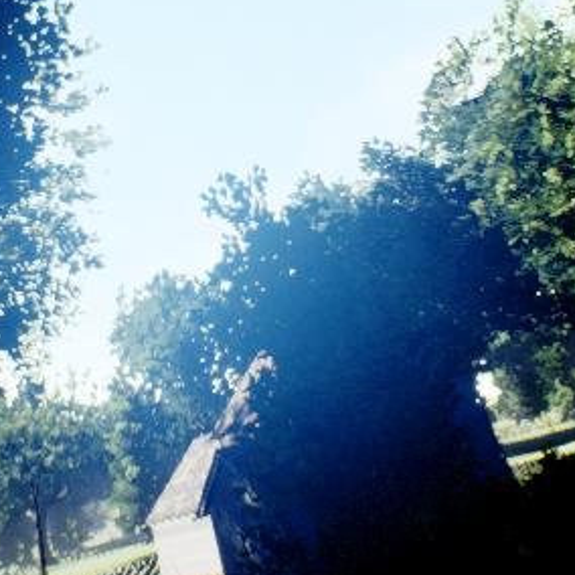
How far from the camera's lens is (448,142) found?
73.6 m

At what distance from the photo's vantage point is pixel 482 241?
250ft

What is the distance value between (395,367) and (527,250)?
6393cm

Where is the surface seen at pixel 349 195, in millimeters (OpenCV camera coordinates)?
(6870, -10855, 75188)

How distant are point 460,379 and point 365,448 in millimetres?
30209

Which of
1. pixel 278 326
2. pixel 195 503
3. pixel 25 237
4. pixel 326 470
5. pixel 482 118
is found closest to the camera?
pixel 326 470

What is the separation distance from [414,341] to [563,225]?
59.2m

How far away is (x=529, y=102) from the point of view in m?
33.3

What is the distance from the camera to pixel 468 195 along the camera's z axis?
246 ft

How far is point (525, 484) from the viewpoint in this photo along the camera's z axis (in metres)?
10.5

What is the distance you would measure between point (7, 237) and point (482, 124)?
51712 millimetres

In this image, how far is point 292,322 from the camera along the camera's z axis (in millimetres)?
10690

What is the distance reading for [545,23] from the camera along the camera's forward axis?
2812cm

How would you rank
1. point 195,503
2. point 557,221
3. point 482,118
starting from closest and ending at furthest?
1. point 195,503
2. point 557,221
3. point 482,118

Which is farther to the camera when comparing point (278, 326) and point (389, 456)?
point (278, 326)

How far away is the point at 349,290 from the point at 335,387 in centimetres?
162

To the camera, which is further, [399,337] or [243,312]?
[243,312]

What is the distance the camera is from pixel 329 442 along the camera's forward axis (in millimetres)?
10862

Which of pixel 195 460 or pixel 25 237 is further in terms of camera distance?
pixel 195 460

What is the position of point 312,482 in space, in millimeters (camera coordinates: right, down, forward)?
(275, 2568, 9624)

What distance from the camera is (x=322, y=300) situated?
11.3 meters

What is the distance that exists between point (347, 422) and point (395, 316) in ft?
5.55

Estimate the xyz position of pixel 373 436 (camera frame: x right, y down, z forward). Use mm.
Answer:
(1150, 2013, 10025)
